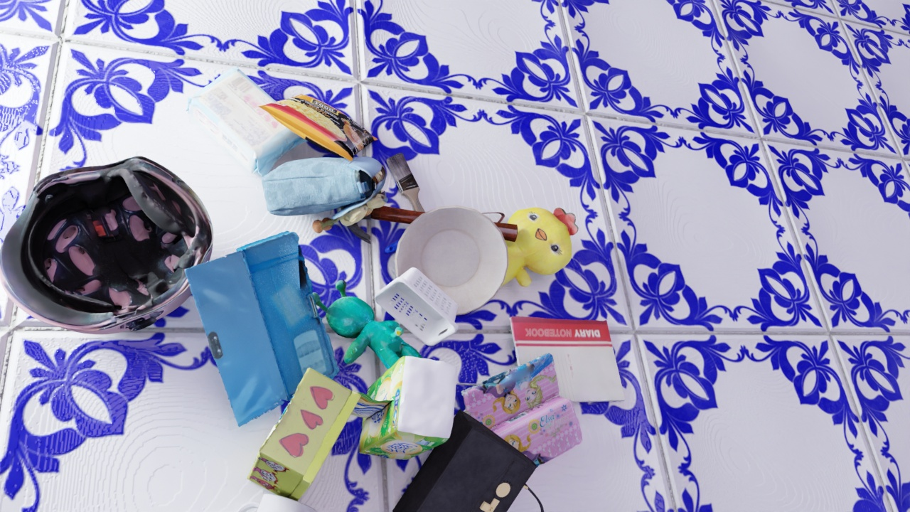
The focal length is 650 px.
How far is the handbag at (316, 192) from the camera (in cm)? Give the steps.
Edges: (262, 184), (384, 181)
True span ~ 19.7 cm
Span in the image = sqrt((384 - 262)**2 + (184 - 181)**2) = 122 px
Depth = focal length * true span / span in the image = 650 * 19.7 / 122 = 105.0 cm
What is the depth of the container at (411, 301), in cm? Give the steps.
Edges: (392, 279), (453, 333)
True span ~ 13.0 cm
Span in the image = sqrt((453 - 392)**2 + (333 - 279)**2) = 81 px
Depth = focal length * true span / span in the image = 650 * 13.0 / 81 = 104.3 cm
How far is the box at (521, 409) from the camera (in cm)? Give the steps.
Edges: (464, 411), (556, 373)
True span ~ 15.5 cm
Span in the image = sqrt((556 - 464)**2 + (411 - 373)**2) = 100 px
Depth = focal length * true span / span in the image = 650 * 15.5 / 100 = 100.8 cm
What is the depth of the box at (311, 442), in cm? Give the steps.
Edges: (333, 380), (270, 491)
True span ~ 16.5 cm
Span in the image = sqrt((333 - 270)**2 + (491 - 380)**2) = 128 px
Depth = focal length * true span / span in the image = 650 * 16.5 / 128 = 83.8 cm
